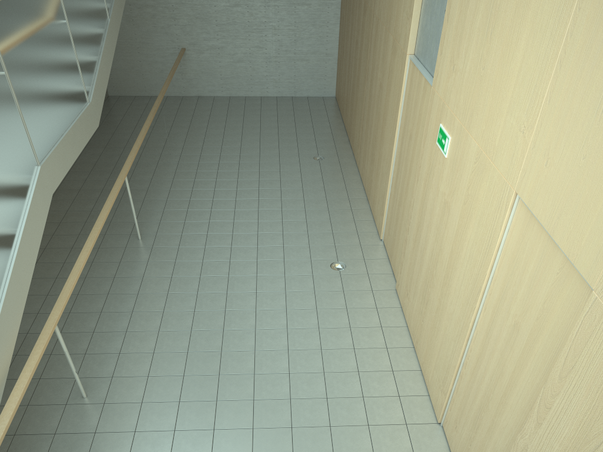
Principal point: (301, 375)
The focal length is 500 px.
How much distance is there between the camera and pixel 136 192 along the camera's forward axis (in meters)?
7.22

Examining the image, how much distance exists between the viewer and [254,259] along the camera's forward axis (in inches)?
237

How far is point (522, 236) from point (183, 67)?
972cm

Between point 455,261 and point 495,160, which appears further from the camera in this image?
point 455,261

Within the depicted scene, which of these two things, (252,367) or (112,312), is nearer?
(252,367)

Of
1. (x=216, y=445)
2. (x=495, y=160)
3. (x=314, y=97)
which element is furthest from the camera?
(x=314, y=97)

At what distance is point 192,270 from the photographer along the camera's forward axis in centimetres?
582

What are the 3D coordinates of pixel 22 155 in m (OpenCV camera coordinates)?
(-2.02, -1.59, 3.62)

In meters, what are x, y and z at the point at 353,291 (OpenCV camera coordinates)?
(0.58, -0.94, 5.58)

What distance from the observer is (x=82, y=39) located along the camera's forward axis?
4834 mm

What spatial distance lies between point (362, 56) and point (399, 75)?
2.60m

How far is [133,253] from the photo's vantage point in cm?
605

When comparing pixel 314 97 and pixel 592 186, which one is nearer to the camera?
pixel 592 186

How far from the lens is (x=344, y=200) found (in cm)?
715

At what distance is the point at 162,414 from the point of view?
4.26 meters

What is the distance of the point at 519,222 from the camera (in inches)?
110

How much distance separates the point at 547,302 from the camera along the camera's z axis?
254 cm

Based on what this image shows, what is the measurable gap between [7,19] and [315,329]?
3.38 metres

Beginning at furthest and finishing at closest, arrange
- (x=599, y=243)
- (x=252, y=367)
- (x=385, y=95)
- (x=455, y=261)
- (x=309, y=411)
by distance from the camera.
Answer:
(x=385, y=95)
(x=252, y=367)
(x=309, y=411)
(x=455, y=261)
(x=599, y=243)

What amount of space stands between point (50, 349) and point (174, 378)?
4.28 feet

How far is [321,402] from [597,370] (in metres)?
2.53

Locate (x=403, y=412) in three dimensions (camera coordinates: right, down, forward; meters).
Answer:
(0.88, 0.32, 4.33)

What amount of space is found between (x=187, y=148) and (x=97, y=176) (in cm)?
165
